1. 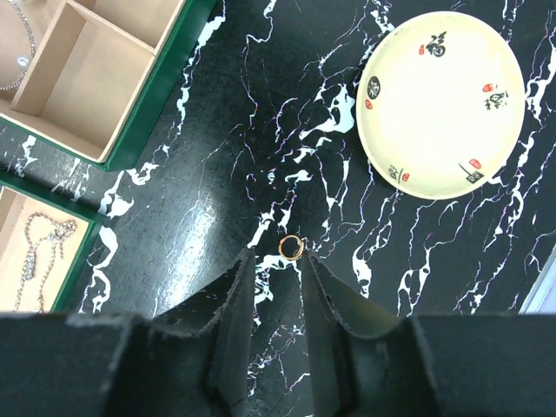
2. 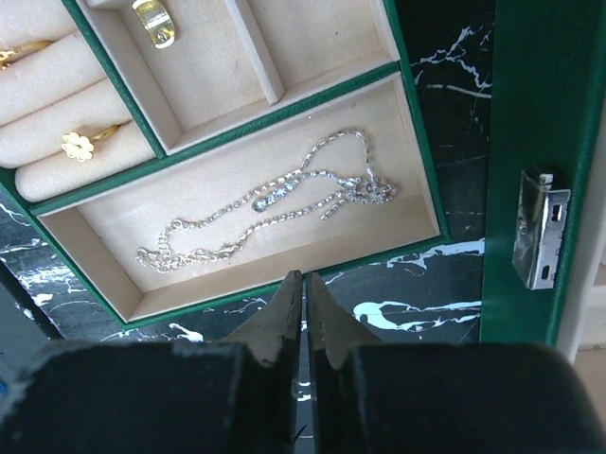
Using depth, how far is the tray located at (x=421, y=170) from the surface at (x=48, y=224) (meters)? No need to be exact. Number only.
0.15
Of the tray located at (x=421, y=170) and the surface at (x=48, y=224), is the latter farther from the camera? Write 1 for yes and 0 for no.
1
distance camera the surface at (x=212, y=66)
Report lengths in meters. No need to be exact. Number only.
0.13
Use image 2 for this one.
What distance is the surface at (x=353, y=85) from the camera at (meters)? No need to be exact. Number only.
0.11
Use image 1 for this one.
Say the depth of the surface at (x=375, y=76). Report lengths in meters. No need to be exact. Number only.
0.28
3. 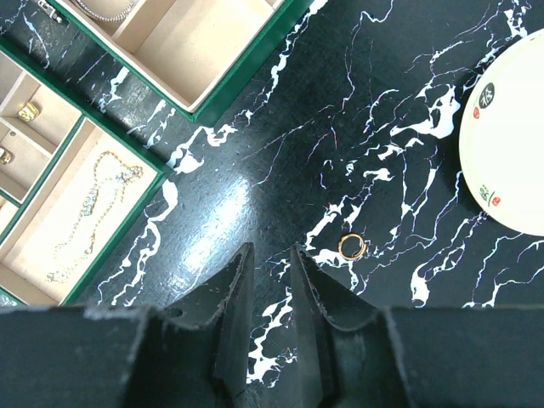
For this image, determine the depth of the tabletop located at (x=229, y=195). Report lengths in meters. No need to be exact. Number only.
0.26
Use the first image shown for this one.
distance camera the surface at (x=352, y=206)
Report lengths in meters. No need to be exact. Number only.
0.30
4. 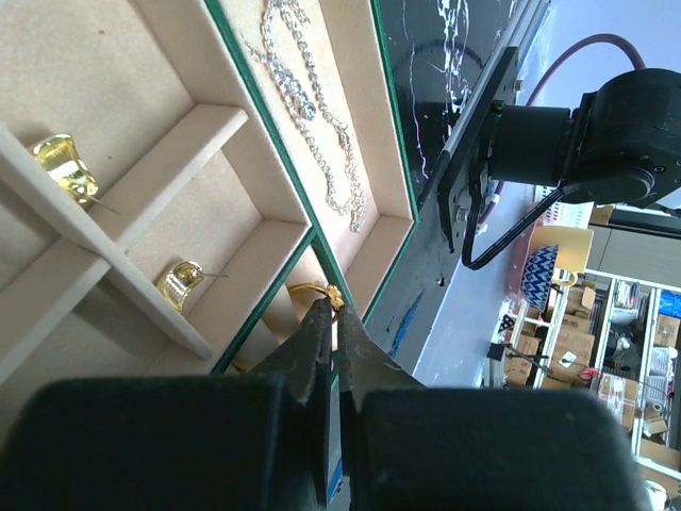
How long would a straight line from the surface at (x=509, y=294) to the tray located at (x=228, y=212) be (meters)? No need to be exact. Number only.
0.72
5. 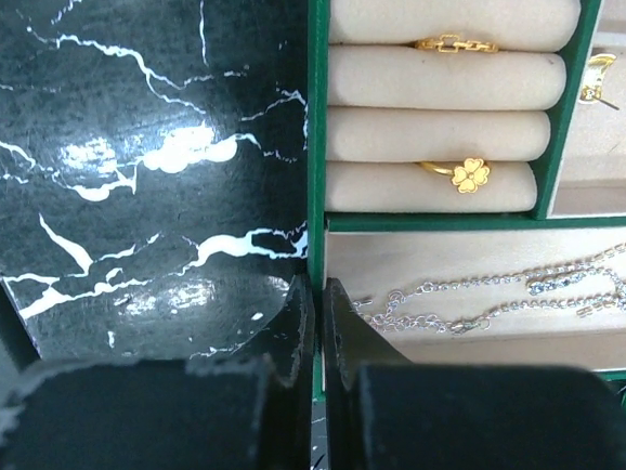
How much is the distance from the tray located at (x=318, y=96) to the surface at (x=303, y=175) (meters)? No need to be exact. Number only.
0.04
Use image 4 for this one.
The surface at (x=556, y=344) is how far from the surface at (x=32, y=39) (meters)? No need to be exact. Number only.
3.87
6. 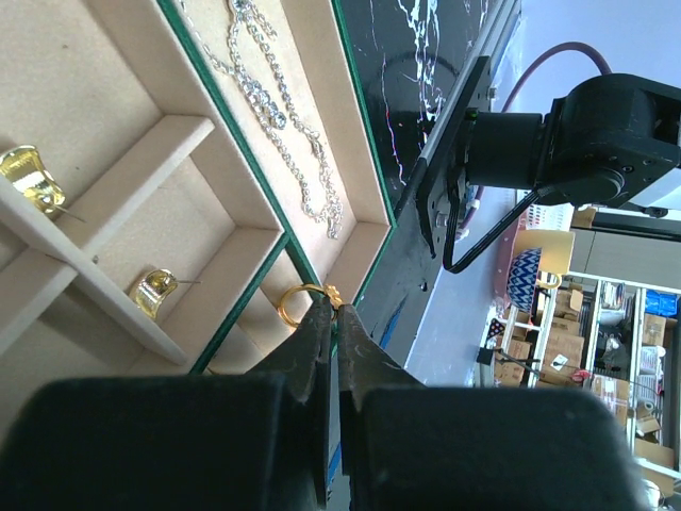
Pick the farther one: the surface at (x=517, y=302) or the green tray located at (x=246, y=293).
surface at (x=517, y=302)
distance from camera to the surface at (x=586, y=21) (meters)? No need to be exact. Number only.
0.53
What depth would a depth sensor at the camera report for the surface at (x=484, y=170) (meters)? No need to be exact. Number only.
0.34
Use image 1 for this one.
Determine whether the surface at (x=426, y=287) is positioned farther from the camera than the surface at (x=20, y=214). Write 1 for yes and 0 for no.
1
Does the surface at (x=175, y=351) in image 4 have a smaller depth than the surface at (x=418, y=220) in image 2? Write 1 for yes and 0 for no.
1
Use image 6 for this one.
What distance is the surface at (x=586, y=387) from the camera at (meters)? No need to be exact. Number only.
3.22
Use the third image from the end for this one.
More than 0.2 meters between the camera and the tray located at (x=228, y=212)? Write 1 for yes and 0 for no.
0
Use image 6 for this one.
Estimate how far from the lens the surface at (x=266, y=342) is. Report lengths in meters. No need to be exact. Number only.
0.14
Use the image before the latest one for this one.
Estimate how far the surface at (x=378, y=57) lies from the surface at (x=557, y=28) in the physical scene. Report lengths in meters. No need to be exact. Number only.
0.04
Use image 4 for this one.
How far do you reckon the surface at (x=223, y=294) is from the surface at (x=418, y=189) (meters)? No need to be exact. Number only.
0.18
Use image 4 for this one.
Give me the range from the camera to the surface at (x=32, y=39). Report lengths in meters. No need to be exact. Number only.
0.07
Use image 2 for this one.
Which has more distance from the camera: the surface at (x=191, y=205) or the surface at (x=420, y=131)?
surface at (x=191, y=205)
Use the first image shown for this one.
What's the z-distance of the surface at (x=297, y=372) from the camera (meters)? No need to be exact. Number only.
0.32
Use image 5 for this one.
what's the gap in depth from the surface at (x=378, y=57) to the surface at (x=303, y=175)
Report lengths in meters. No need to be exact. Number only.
0.03
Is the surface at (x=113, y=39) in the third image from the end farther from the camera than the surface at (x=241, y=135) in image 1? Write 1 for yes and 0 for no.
0
